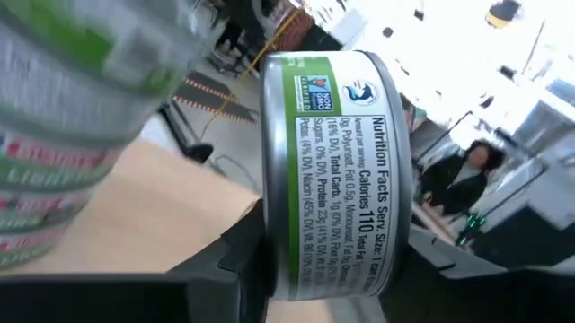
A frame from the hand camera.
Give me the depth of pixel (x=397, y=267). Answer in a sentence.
The estimated depth of pixel (x=397, y=267) from the camera is 7.5 cm.
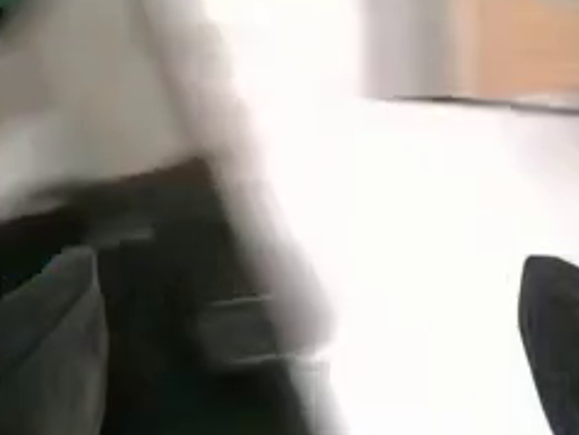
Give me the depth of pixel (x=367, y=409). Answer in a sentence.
The estimated depth of pixel (x=367, y=409) from the camera is 54.6 cm.
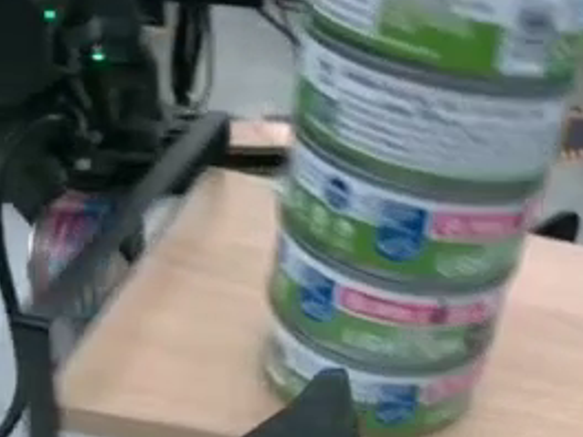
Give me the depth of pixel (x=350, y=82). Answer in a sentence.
The estimated depth of pixel (x=350, y=82) from the camera is 18.4 cm.
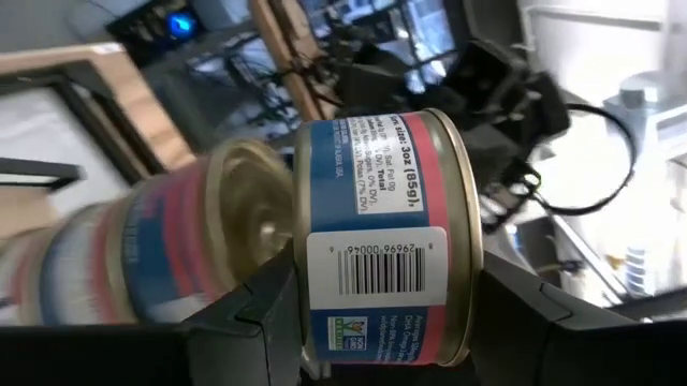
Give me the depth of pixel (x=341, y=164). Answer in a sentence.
The estimated depth of pixel (x=341, y=164) from the camera is 8.9 cm.
